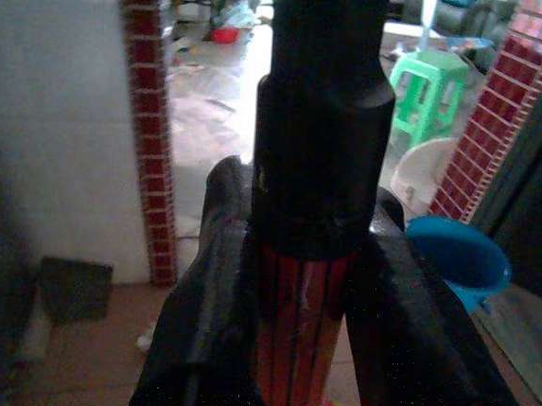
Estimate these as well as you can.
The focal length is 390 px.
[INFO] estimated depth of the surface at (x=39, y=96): 27.6 inches
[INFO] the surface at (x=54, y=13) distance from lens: 24.5 inches
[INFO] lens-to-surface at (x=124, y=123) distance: 29.7 inches
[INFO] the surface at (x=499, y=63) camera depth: 38.4 inches
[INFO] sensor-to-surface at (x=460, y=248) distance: 39.7 inches
